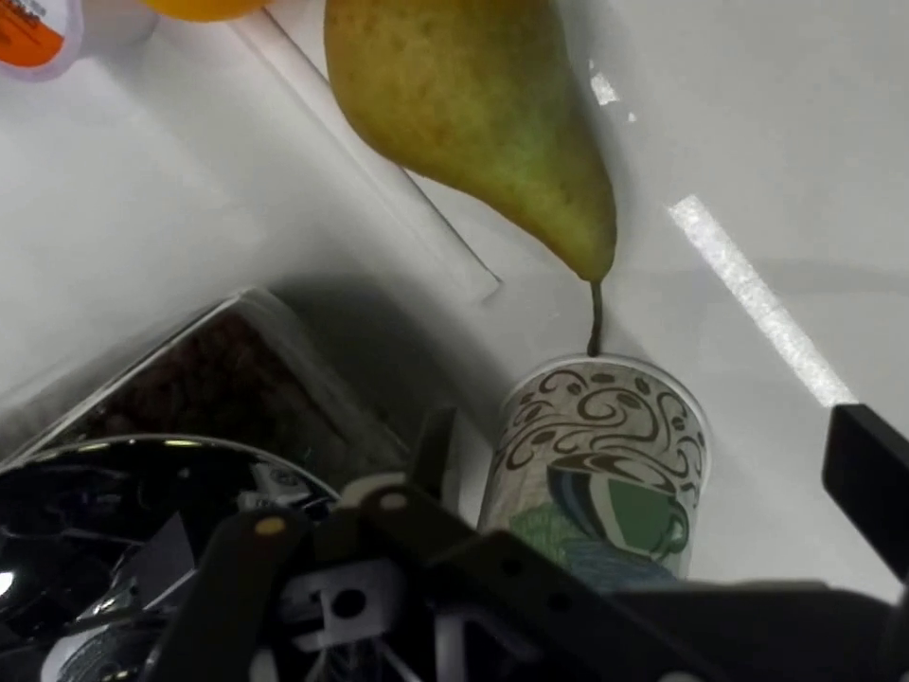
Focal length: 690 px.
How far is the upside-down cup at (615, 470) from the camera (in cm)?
23.6
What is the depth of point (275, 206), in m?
0.264
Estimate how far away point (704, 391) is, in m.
0.260
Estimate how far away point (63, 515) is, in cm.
14.9
